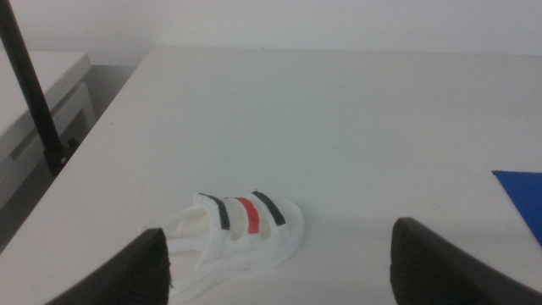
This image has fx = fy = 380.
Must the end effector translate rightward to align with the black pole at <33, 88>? no
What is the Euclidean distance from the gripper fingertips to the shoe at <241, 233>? It measures 0.145m.
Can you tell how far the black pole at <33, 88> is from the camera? It's 0.420m away.
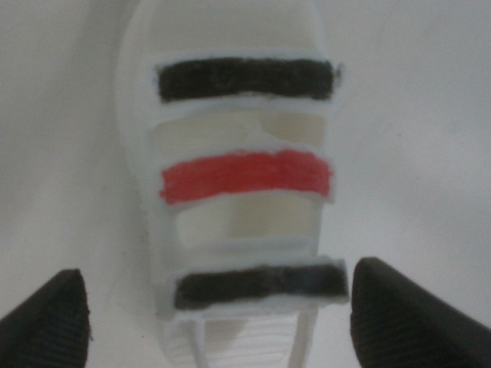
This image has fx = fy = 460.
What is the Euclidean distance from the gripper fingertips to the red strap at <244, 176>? It measures 0.034m.
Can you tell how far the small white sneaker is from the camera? It's 0.103m away.
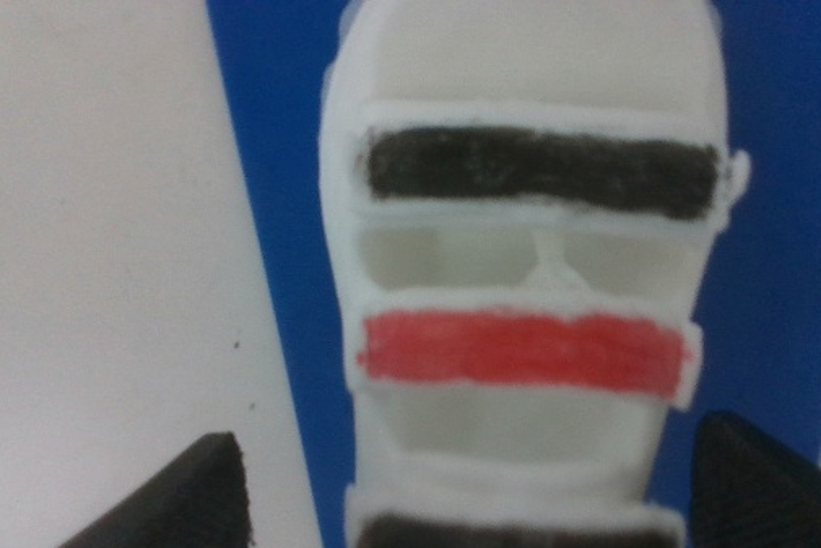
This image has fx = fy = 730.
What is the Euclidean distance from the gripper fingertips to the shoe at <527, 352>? It measures 0.041m.
